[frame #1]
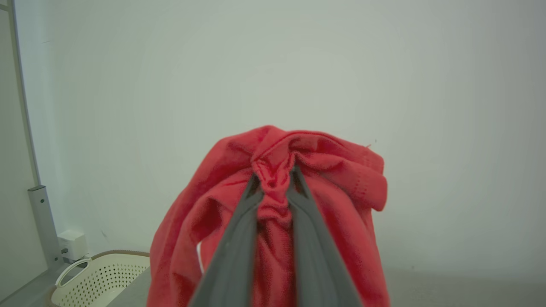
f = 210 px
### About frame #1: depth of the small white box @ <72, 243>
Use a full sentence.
The image puts the small white box @ <72, 243> at a depth of 633 mm.

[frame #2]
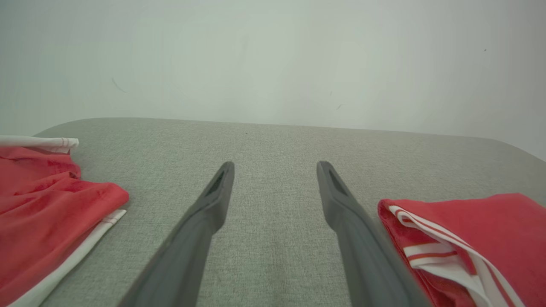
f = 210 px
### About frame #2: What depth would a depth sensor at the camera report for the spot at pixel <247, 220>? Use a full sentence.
The camera is separated from the spot at pixel <247, 220> by 187 mm.

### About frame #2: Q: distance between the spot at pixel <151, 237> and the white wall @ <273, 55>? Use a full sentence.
Measured point to point, the spot at pixel <151, 237> and the white wall @ <273, 55> are 434 mm apart.

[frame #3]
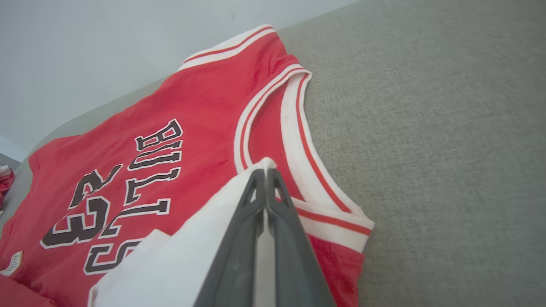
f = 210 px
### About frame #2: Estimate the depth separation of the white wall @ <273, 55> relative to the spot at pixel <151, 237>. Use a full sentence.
Behind the spot at pixel <151, 237>, at a greater camera distance, sits the white wall @ <273, 55>, by 313 mm.

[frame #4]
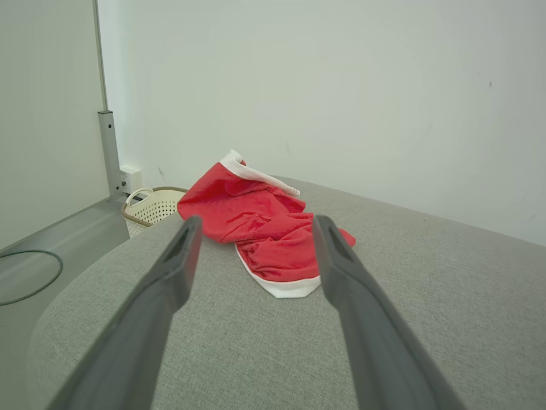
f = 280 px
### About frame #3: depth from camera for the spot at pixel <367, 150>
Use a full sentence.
The distance between the camera and the spot at pixel <367, 150> comes out to 131 mm.

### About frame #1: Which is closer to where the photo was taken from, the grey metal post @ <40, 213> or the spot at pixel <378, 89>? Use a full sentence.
In the comparison between the grey metal post @ <40, 213> and the spot at pixel <378, 89>, the closer to the camera is the spot at pixel <378, 89>.

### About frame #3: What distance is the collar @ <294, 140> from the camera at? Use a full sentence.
Measured from the camera, the collar @ <294, 140> is 150 mm away.

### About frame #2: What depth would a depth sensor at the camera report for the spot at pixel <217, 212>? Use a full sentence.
The camera is separated from the spot at pixel <217, 212> by 81 mm.

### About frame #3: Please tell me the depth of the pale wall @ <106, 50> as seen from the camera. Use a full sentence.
In camera coordinates, the pale wall @ <106, 50> has a depth of 482 mm.

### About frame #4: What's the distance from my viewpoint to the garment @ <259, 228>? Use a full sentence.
In camera coordinates, the garment @ <259, 228> has a depth of 299 mm.

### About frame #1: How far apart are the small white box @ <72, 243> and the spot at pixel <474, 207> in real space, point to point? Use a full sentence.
The direct distance between the small white box @ <72, 243> and the spot at pixel <474, 207> works out to 1118 mm.

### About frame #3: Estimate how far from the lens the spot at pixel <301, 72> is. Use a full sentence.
The camera sees the spot at pixel <301, 72> at a depth of 191 mm.

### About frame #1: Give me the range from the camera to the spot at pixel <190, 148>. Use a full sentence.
The depth at the spot at pixel <190, 148> is 549 mm.

